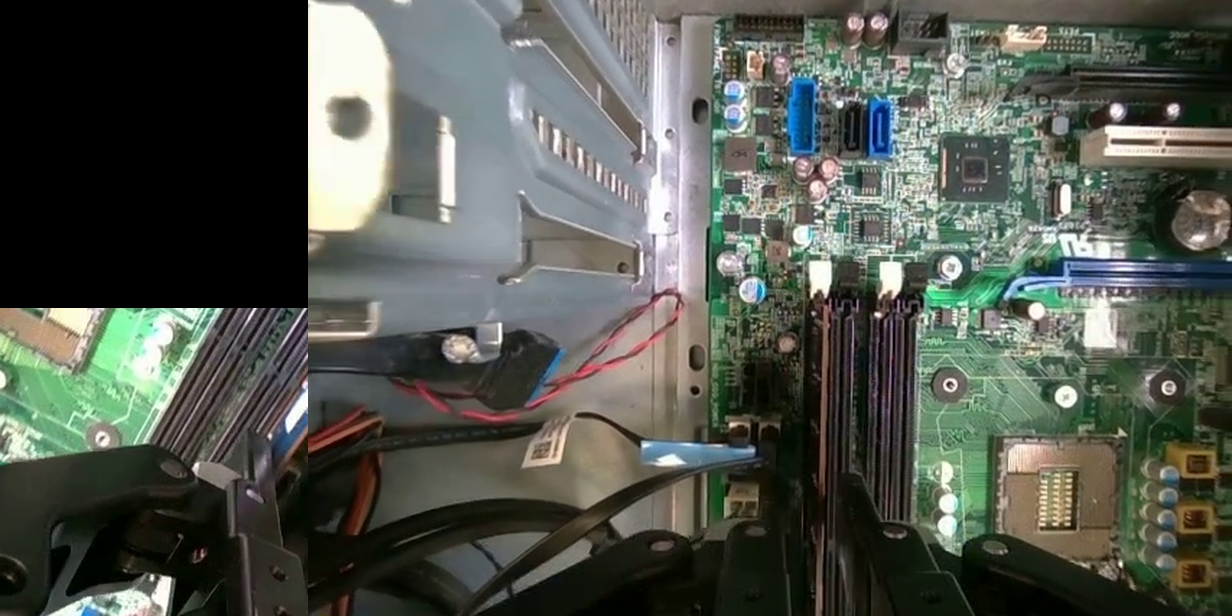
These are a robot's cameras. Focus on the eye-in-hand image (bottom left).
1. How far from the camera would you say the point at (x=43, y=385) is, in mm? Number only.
183
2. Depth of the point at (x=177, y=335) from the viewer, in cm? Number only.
16.6
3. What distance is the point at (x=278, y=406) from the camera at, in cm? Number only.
16.4
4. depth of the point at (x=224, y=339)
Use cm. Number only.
16.0
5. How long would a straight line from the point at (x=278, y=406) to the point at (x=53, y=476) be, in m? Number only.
0.092
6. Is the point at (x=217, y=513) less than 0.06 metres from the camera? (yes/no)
no
